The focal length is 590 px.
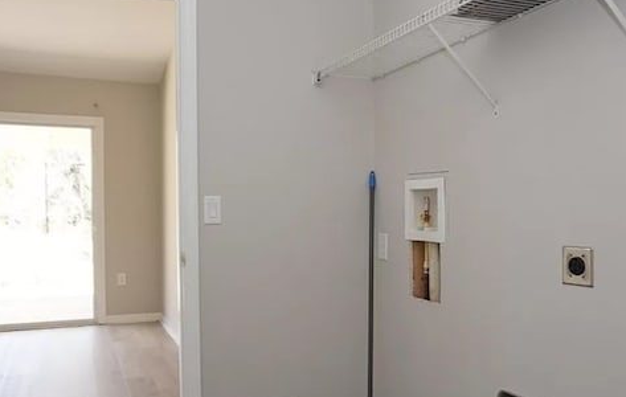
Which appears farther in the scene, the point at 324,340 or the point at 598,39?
the point at 324,340

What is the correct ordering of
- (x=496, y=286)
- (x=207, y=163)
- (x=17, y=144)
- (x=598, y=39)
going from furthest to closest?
(x=17, y=144) → (x=207, y=163) → (x=496, y=286) → (x=598, y=39)

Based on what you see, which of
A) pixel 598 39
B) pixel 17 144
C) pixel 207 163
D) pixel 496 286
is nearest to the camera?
pixel 598 39

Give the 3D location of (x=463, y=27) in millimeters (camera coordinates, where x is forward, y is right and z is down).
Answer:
(1991, 511, -579)

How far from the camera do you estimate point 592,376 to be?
1.56 m

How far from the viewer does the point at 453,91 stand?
213 centimetres

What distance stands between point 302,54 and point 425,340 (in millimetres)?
1328

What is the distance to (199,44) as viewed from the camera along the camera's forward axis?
242 centimetres

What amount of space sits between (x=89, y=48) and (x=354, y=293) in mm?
3416

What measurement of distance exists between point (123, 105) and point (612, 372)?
5.28 m

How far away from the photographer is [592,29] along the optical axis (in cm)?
157

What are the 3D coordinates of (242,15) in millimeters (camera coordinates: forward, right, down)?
(2509, -294, -770)

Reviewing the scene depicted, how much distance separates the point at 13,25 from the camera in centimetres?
435

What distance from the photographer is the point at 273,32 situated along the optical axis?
256 centimetres

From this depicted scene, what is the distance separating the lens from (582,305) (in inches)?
62.7

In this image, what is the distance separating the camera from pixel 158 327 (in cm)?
555

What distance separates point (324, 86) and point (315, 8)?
0.34 metres

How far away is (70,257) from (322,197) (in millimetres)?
5852

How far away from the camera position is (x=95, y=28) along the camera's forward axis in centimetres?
441

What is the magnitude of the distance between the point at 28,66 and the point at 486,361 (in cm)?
495

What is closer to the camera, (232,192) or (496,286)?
(496,286)

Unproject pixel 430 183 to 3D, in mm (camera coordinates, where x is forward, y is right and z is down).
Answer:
(2254, 455, -58)

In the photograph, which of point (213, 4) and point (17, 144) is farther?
point (17, 144)
